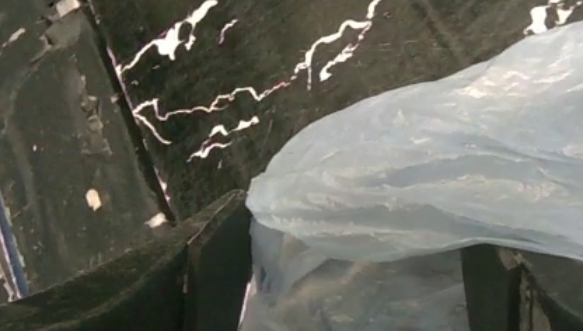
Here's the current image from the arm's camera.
Guess how far the surface at (376,215) is from the lens.
Answer: Approx. 13.5 cm
Tell me the distance from the viewpoint to the surface at (175,250).
Answer: Approx. 10.7 cm
What's the z-distance of the surface at (159,48) from the camera?
Answer: Approx. 21.4 cm
How much further from the lens than the surface at (395,51) is the surface at (175,111)?
Answer: Approx. 3.5 cm
Along the viewing direction, how far away is the surface at (91,208)?
Answer: Approx. 22.2 cm
